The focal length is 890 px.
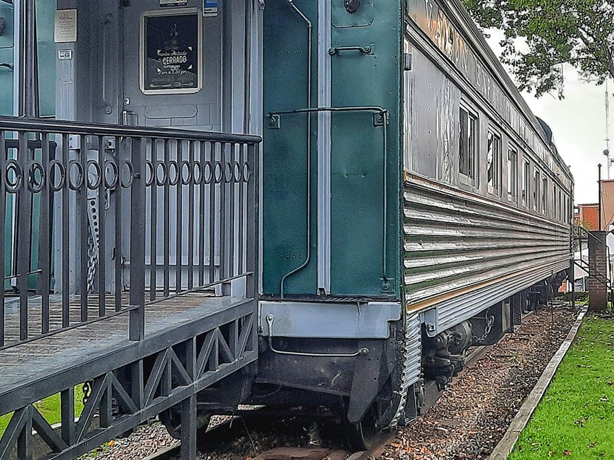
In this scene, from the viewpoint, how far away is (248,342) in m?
5.39

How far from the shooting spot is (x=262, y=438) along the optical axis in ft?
23.3

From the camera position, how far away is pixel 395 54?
5496mm

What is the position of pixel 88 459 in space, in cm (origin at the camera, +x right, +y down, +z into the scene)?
(-177, 187, 727)

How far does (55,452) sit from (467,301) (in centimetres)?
523

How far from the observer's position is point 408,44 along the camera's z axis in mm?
5742

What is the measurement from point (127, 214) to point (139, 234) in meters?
2.29

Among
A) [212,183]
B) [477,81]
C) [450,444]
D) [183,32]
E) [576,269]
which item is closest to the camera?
[212,183]

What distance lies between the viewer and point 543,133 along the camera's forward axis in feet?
57.9

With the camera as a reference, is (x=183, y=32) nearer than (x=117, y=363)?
No

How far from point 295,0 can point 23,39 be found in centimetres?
193

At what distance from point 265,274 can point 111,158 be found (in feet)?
6.07

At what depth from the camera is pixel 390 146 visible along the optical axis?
549 cm

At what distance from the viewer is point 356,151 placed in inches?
218

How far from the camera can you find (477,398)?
951 cm

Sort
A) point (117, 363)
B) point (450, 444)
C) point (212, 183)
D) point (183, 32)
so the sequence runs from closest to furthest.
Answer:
point (117, 363), point (212, 183), point (183, 32), point (450, 444)

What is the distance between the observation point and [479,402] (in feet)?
30.6

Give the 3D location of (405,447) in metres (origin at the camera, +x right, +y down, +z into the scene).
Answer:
(0.80, 1.75, 7.16)

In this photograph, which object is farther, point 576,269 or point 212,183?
point 576,269

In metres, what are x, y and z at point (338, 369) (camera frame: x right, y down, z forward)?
(0.20, 0.87, 5.53)

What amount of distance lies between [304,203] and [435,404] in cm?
415

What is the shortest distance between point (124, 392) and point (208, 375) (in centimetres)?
87

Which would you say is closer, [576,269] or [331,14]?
[331,14]
